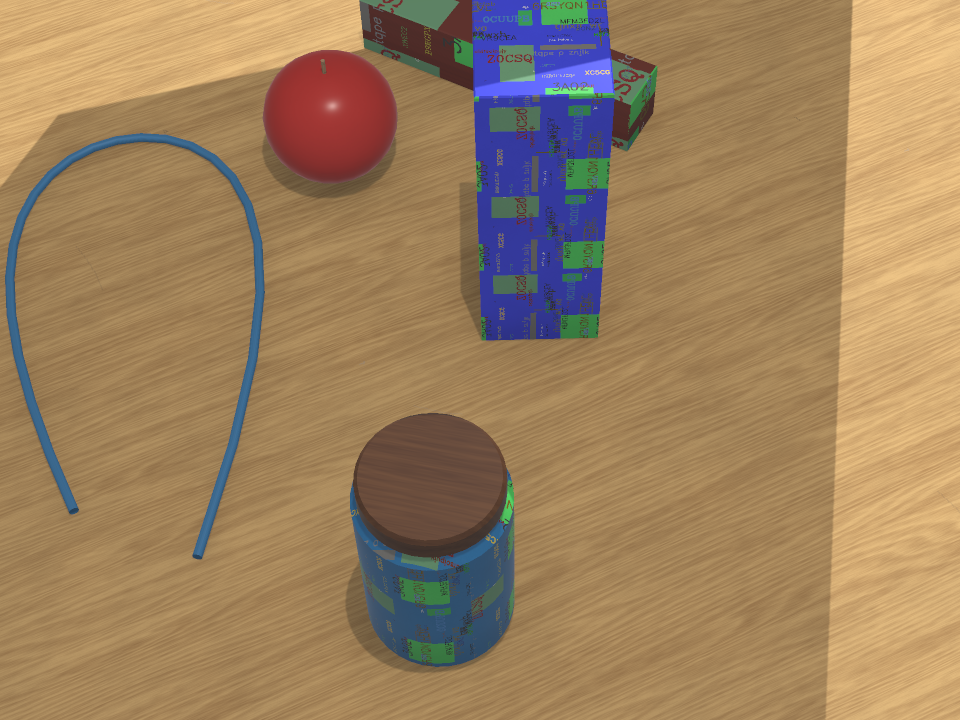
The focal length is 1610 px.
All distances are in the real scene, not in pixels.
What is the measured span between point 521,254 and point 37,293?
1.016ft

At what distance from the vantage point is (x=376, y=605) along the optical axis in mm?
808

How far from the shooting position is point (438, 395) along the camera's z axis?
0.938m

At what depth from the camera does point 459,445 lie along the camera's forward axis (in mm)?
761

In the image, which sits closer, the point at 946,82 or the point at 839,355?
the point at 839,355

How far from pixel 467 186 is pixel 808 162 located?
22.0cm

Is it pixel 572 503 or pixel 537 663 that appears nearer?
pixel 537 663

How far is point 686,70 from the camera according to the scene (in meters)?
1.084

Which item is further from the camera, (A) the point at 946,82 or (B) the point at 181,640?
(A) the point at 946,82

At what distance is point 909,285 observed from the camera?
38.46 inches

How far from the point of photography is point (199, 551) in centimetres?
87.6

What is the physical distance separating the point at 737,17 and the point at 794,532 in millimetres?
403

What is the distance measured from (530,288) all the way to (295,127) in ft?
0.600

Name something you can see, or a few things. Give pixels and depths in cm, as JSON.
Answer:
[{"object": "jar", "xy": [435, 538], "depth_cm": 73.3}]

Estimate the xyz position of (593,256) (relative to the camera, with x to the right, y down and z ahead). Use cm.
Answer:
(6.3, -5.8, 89.4)

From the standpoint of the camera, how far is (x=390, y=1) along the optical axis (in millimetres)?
1063

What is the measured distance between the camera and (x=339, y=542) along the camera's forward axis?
0.884 metres

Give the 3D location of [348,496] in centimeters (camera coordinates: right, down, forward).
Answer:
(-7.4, 7.6, 90.0)
